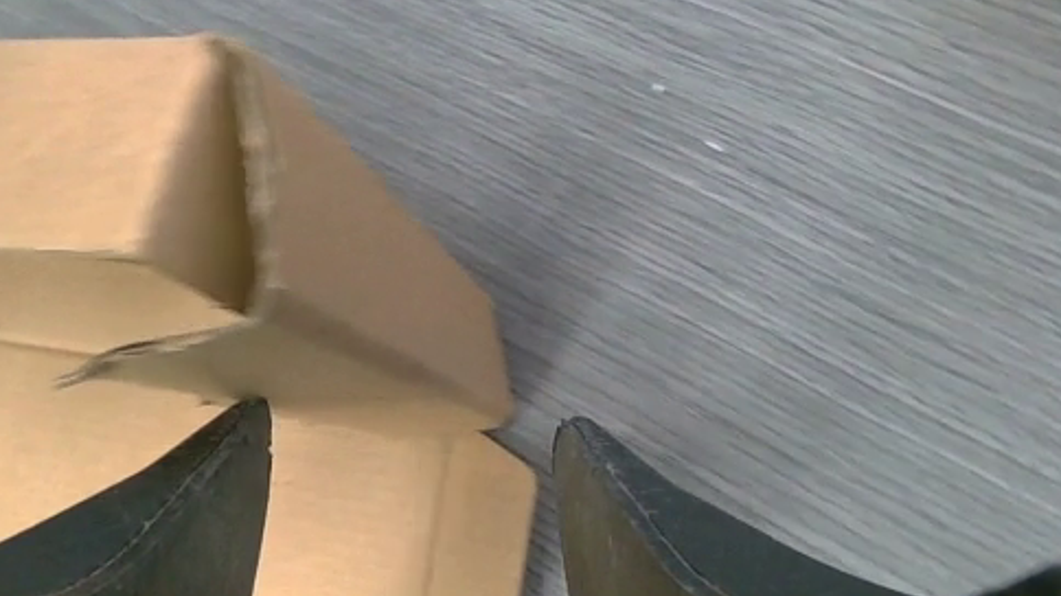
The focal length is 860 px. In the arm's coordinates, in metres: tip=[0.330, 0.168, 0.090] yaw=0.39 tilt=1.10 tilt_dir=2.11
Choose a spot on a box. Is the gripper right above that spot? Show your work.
Box: pixel (174, 248)
Going straight down, the gripper lands at: (495, 453)
Error right in the picture ≈ -0.007 m
Error up in the picture ≈ 0.015 m
Picture right, in the arm's axes = (cos(yaw), sin(yaw)) = (cos(0.39), sin(0.39)) = (0.925, 0.380)
Picture up, in the arm's axes = (-sin(yaw), cos(yaw)) = (-0.380, 0.925)
Move = error right · picture right + error up · picture up = -0.007 · (0.925, 0.380) + 0.015 · (-0.380, 0.925) = (-0.012, 0.011) m
Goal = tip + move = (0.330, 0.168) + (-0.012, 0.011) = (0.318, 0.179) m
Length of the move = √((-0.012)² + 0.011²) = 0.016 m
Lined up (within 0.02 m)? 0.016 < 0.02, so yes
